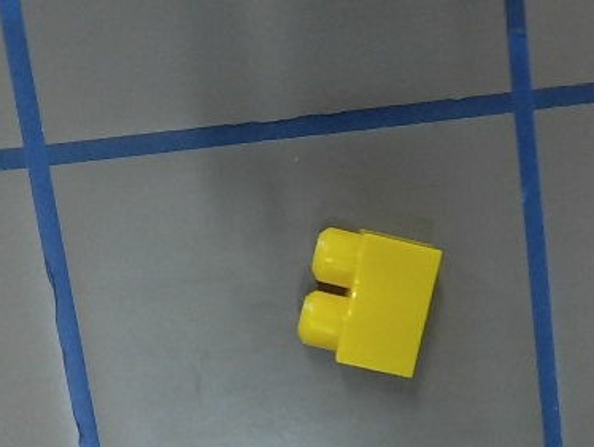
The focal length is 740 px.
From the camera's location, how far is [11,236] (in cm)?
35.3

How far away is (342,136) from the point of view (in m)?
0.35

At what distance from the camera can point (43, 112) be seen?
13.73 inches

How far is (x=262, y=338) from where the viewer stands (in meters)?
0.35

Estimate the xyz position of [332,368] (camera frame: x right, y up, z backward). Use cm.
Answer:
(1.7, -7.1, -35.6)

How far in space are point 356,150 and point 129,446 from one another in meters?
0.18

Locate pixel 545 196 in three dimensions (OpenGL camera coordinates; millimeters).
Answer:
(120, 13, -351)

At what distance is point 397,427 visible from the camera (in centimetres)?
35.7

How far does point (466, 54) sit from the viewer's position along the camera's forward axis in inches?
13.58

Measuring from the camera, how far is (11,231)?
1.156 ft

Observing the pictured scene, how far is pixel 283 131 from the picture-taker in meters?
0.35

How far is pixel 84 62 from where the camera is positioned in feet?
1.13

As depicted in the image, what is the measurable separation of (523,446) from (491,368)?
4.5 cm

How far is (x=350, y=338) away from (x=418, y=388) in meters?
0.05

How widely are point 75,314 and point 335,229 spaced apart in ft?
0.43

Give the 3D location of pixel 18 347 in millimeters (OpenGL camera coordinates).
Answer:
(-131, -59, -356)

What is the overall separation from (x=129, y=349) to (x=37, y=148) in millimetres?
101

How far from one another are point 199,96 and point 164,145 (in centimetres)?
2.8
